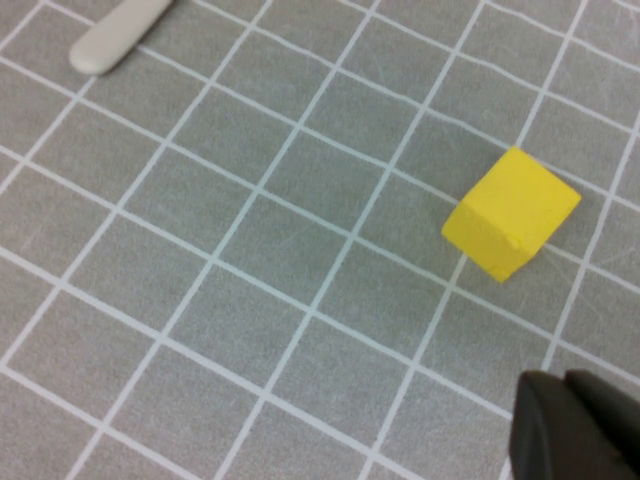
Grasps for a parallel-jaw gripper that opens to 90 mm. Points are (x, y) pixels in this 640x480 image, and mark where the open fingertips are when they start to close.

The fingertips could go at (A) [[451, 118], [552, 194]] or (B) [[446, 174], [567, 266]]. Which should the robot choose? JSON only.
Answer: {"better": "B", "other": "slips"}

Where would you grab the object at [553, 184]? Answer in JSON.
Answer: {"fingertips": [[446, 186], [552, 269]]}

